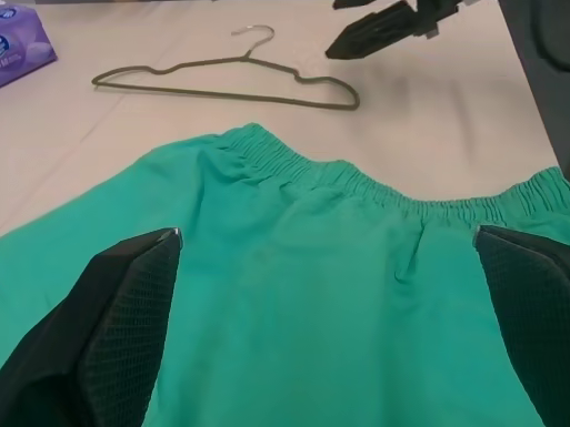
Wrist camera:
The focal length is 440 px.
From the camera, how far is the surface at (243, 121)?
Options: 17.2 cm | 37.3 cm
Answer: 37.3 cm
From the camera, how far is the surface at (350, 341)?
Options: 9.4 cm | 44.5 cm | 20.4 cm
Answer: 20.4 cm
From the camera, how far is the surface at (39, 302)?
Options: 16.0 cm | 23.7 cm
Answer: 23.7 cm
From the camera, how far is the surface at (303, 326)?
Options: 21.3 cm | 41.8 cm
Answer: 21.3 cm
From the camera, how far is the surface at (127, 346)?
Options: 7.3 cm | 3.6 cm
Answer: 7.3 cm
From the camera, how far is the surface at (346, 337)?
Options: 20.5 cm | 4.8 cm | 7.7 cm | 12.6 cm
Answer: 20.5 cm
